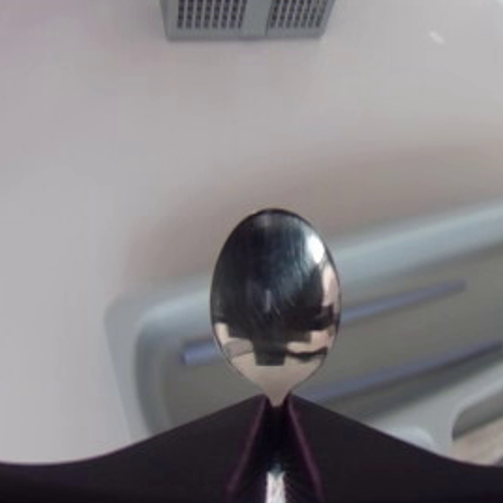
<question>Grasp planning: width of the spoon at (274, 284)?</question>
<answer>around 37 millimeters</answer>
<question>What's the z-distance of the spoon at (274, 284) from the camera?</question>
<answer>around 101 millimeters</answer>
